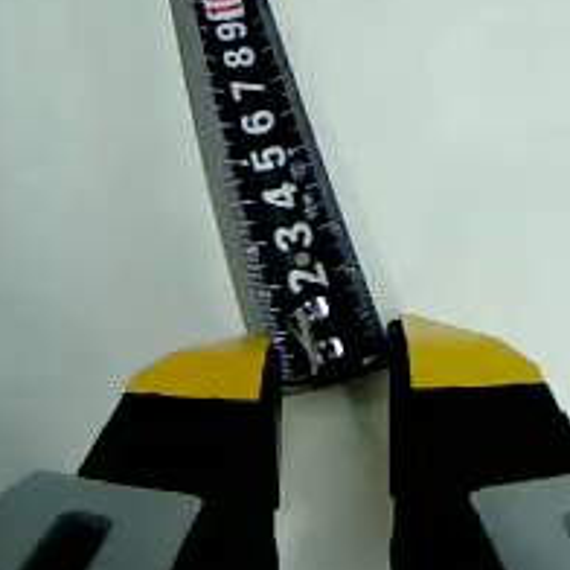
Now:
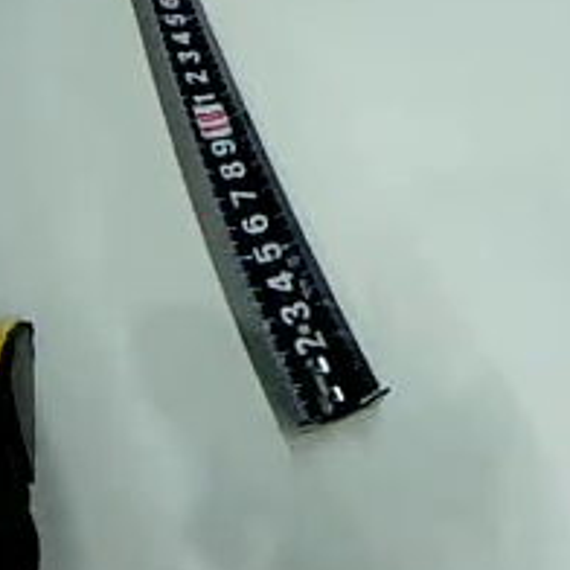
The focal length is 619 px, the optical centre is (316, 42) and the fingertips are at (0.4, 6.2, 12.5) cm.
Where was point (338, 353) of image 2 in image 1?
[341, 293]
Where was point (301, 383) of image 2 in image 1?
[288, 329]
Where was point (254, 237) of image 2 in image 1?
[254, 138]
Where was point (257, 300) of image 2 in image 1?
[247, 217]
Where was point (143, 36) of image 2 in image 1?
out of view
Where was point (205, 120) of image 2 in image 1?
[213, 0]
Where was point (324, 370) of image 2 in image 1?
[321, 315]
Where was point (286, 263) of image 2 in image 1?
[289, 172]
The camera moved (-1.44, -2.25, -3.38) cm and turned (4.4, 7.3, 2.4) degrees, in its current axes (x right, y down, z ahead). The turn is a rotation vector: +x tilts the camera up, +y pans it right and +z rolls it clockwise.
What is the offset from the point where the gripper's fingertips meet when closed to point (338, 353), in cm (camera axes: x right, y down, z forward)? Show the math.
Match in image 1: (341, 293)
Lens distortion: large, but it has little effect on this depth
Corrected for the turn = (341, 293) rotated by (-4.4, -7.3, -2.4) degrees = (273, 351)
Disparity in x = 273 - 338 = -65 px
Pixels from centre = 273 - 316 = -43 px
Depth = (focal length * move right - pixels from centre * move ahead) / disparity = (619 * (-1.44) - (-43) * (-3.38)) / (-65) = (-891.36 - 145.34) / (-65) = -1036.7 / (-65) = 15.9 cm
Right of the camera: about 0.6 cm
Down from the camera: about 8.7 cm
Offset = (right, down, depth) - fingertips = (0.6, 8.7, 15.9) - (0.4, 6.2, 12.5) = (0.2, 2.5, 3.4) cm
Between the fingers? no
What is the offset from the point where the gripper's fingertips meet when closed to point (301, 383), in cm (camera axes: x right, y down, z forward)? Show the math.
Match in image 1: (288, 329)
Lens distortion: large, but it has little effect on this depth
Corrected for the turn = (288, 329) rotated by (-4.4, -7.3, -2.4) degrees = (219, 396)
Disparity in x = 219 - 301 = -82 px
Pixels from centre = 219 - 316 = -97 px
Depth = (focal length * move right - pixels from centre * move ahead) / disparity = (619 * (-1.44) - (-97) * (-3.38)) / (-82) = (-891.36 - 327.86) / (-82) = -1219.22 / (-82) = 14.9 cm
Right of the camera: about -0.4 cm
Down from the camera: about 9.2 cm
Offset = (right, down, depth) - fingertips = (-0.4, 9.2, 14.9) - (0.4, 6.2, 12.5) = (-0.8, 3.0, 2.4) cm
Between the fingers? no
